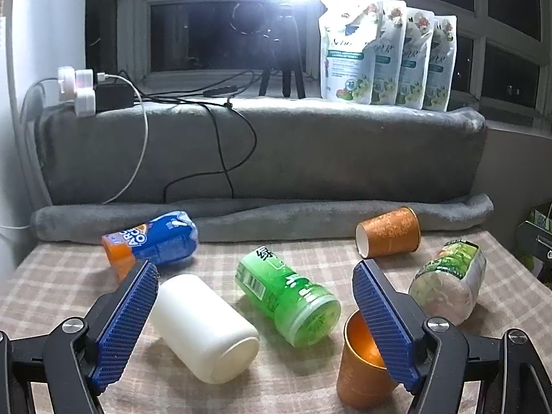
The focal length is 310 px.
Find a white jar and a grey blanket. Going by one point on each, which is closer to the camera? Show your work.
White jar: at (216, 343), depth ~ 22.2 cm
Grey blanket: at (221, 220), depth ~ 45.8 cm
Compare the depths: 22.2 < 45.8
Closer to the camera: white jar
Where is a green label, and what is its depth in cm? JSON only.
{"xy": [457, 254], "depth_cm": 29.7}
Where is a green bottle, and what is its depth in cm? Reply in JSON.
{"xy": [304, 311], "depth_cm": 26.4}
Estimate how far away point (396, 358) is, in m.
0.071
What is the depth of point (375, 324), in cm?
9.0
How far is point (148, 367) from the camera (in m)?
0.251
